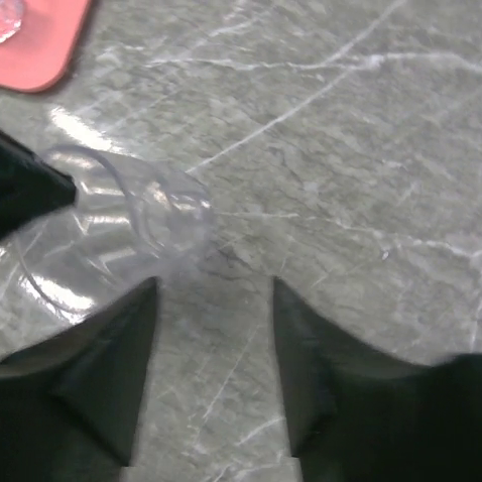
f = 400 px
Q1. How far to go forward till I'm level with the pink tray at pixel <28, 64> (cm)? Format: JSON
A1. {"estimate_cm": 28.0}

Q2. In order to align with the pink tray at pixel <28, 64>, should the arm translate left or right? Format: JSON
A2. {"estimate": "left"}

